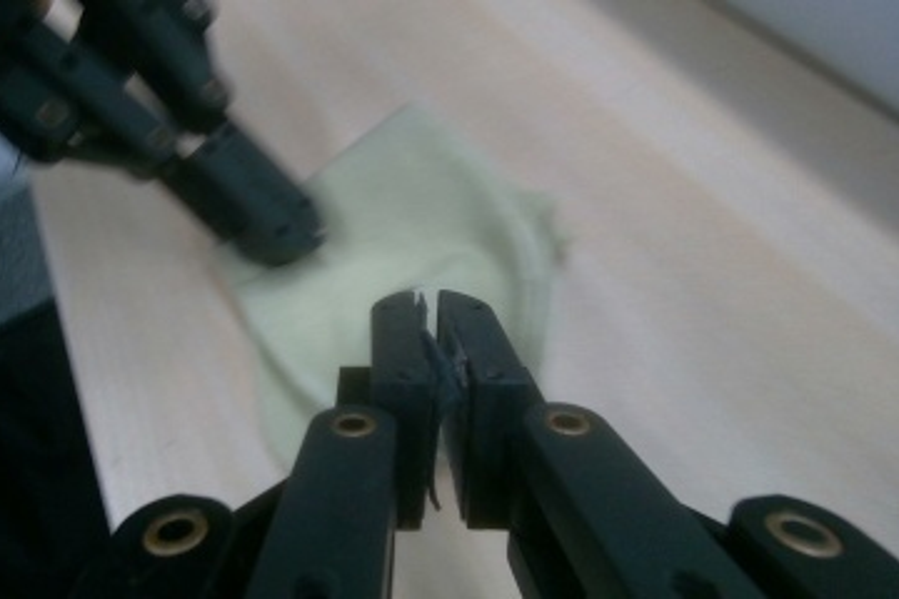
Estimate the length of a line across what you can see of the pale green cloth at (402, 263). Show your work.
True size ≈ 9.8 cm
Edges: (250, 325), (549, 205)
Size in the image = √((549 − 250)² + (325 − 205)²) = 322 px
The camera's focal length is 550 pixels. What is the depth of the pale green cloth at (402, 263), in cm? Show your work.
Distance = focal length × true size ÷ size in the image = 550 × 9.8 ÷ 322 = 16.7 cm
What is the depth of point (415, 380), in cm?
7.3
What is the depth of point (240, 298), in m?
0.17
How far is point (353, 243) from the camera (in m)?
0.17
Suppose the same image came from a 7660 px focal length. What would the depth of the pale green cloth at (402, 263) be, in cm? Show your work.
Distance = focal length × true size ÷ size in the image = 7660 × 9.8 ÷ 322 = 233.1 cm
